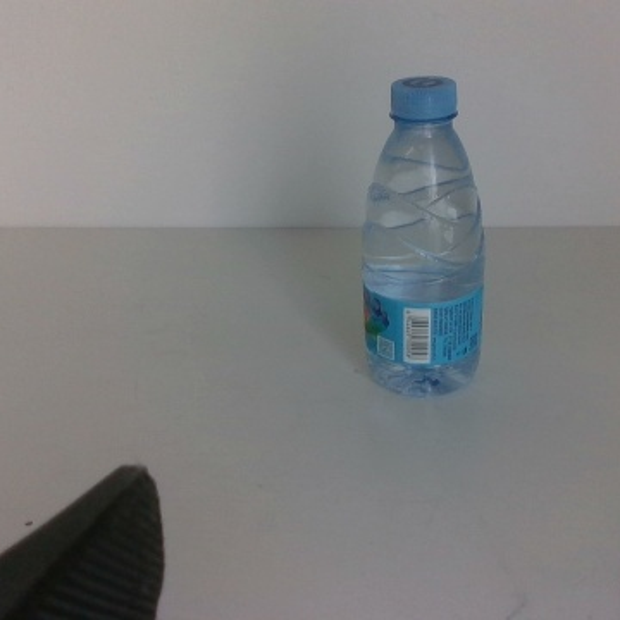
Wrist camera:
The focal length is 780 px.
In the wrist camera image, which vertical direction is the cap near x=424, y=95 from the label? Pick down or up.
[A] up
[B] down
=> [A] up
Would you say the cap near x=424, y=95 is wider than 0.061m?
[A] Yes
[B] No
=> [B] No
